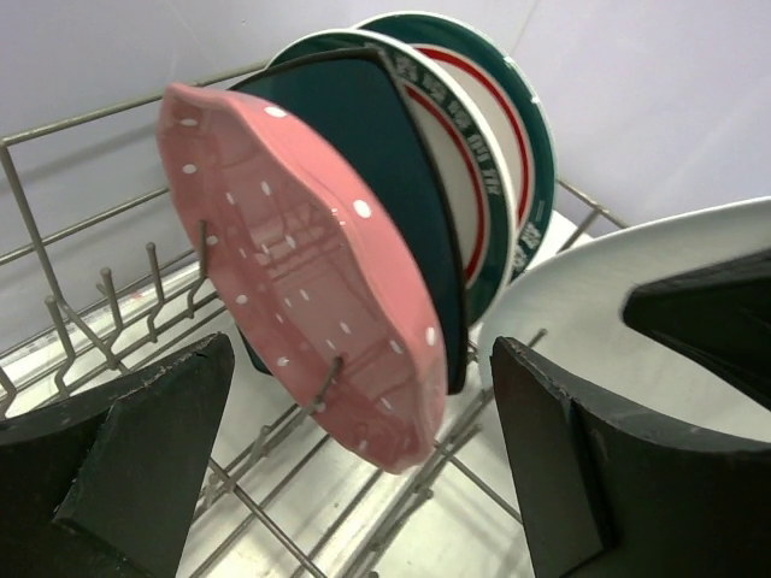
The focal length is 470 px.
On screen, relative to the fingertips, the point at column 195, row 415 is lower.
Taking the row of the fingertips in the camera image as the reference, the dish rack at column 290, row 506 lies below it.
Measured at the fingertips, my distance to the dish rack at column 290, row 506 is 19.3 cm.
